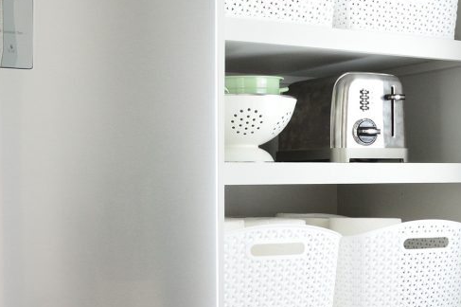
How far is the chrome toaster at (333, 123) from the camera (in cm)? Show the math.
Edges: (277, 140), (406, 141)
Physical span ~ 24.5 cm
Span in pixels = sqrt((406 - 277)**2 + (141 - 140)**2) = 129 px
Focal length ~ 840 px
Distance = focal length * physical span / span in pixels = 840 * 24.5 / 129 = 159.5 cm
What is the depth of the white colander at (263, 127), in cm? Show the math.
Edges: (224, 106), (295, 106)
Physical span ~ 12.4 cm
Span in pixels = 295 - 224 = 71 px
Distance = focal length * physical span / span in pixels = 840 * 12.4 / 71 = 146.7 cm
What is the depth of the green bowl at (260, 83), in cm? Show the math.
Edges: (225, 87), (288, 87)
Physical span ~ 11.0 cm
Span in pixels = 288 - 225 = 63 px
Distance = focal length * physical span / span in pixels = 840 * 11.0 / 63 = 146.7 cm
